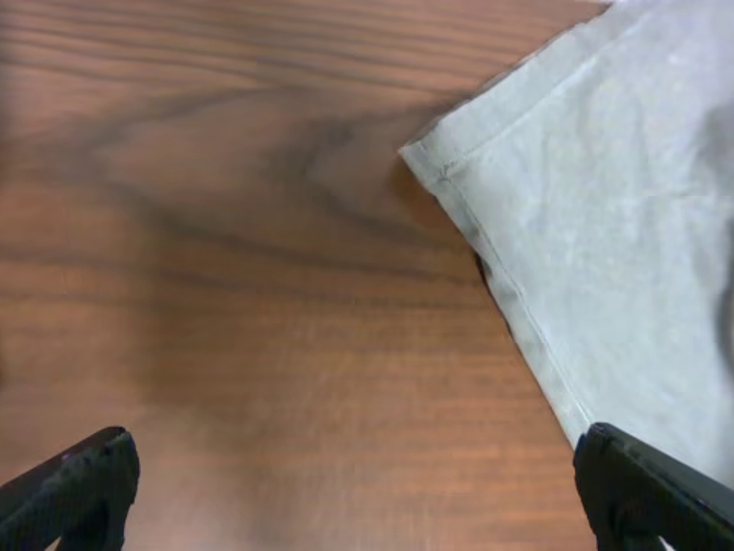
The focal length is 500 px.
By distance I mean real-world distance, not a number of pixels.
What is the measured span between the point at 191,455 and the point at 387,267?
10.3 centimetres

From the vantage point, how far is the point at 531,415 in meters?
0.204

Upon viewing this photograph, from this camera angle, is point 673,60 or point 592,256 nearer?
point 592,256

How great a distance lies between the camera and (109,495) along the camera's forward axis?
0.277ft

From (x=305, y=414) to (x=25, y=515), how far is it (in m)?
0.128

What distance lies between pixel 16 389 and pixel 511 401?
0.610ft

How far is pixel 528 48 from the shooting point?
0.248m

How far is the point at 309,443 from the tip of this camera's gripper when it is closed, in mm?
97

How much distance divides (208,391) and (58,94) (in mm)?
135

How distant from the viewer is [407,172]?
0.718 ft

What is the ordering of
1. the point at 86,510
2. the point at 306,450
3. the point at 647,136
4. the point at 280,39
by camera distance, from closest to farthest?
the point at 86,510, the point at 306,450, the point at 280,39, the point at 647,136

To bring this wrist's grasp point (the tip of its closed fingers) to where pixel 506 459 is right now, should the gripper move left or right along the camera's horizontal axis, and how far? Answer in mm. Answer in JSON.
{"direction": "right", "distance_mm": 58}

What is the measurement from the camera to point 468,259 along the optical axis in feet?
0.705

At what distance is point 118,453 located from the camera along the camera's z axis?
88 mm

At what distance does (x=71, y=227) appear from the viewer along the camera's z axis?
0.187 m

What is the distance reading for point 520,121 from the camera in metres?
0.235

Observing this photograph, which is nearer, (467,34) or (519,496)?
(519,496)

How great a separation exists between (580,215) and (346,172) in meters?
0.110

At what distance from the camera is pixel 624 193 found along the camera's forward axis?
23.7 cm

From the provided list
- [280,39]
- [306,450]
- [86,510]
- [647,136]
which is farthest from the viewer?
[647,136]

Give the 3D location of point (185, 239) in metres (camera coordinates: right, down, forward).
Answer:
(-0.072, -0.014, 0.195)

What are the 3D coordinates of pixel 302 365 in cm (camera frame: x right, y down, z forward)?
(-2.5, 3.5, 19.2)

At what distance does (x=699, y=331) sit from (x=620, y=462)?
183 mm

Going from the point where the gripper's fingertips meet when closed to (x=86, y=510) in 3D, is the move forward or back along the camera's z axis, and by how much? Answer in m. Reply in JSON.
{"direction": "back", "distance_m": 0.017}

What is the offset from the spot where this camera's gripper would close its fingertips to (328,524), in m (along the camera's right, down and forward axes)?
(-0.012, 0.057, 0.085)

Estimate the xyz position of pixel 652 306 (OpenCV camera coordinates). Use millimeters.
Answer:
(129, 14, 226)

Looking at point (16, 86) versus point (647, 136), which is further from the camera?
point (647, 136)
